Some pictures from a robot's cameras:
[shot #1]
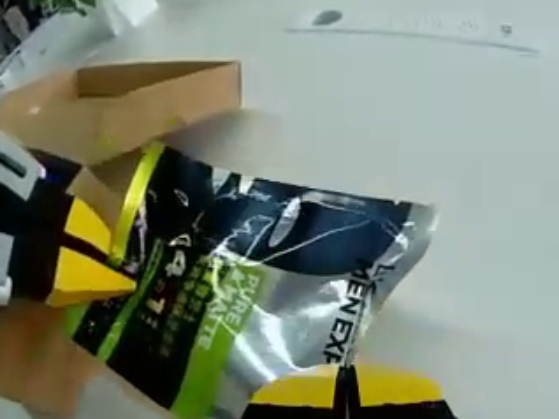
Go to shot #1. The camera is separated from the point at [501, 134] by 0.233 m.
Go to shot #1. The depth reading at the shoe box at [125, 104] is 0.209 m.
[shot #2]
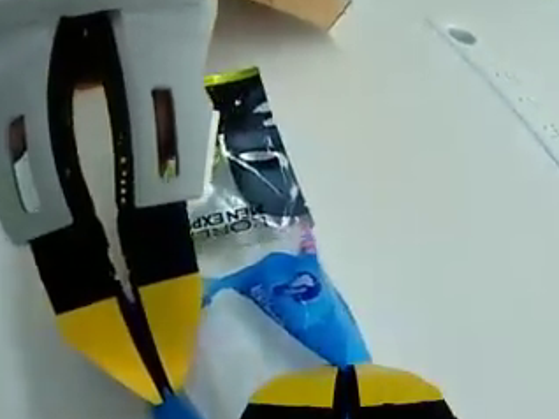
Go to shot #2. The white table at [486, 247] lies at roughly 0.222 m from the camera.
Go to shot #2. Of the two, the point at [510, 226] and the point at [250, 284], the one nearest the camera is the point at [250, 284].
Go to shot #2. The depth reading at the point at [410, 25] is 0.382 m.
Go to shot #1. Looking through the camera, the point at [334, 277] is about 0.144 m away.
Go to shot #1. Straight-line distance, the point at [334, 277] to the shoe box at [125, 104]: 0.162 m.
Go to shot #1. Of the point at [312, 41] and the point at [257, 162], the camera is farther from the point at [312, 41].
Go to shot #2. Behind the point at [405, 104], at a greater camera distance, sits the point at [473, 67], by 0.049 m.
